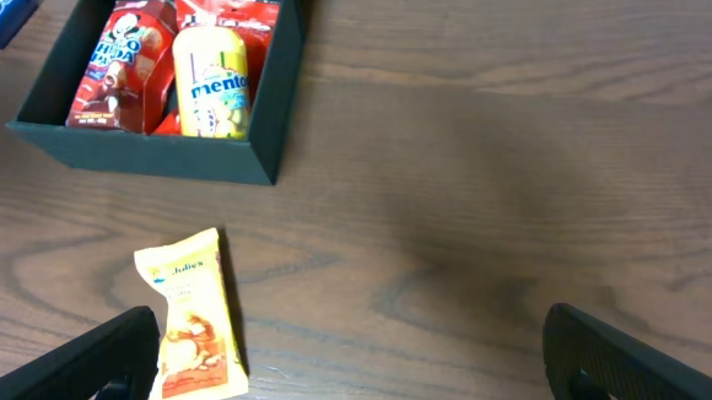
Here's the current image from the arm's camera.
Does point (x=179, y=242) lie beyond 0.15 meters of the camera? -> yes
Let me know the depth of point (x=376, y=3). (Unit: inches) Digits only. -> 17.4
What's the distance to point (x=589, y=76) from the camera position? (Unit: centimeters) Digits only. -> 39.2
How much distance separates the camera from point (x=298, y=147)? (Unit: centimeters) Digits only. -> 37.3
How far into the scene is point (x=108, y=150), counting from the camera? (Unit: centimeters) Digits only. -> 32.1
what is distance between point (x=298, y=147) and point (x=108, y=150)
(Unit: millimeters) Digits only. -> 160
